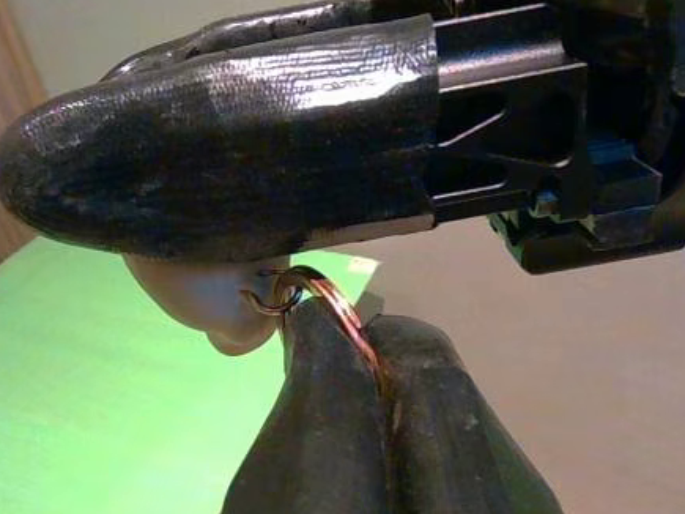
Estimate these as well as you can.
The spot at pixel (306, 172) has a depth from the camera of 3.3 in.
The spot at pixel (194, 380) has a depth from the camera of 21.9 in.
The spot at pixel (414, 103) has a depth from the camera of 3.2 in.
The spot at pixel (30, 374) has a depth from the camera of 23.1 in.
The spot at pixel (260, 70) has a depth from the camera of 3.3 in.
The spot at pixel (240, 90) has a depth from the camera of 3.2 in.
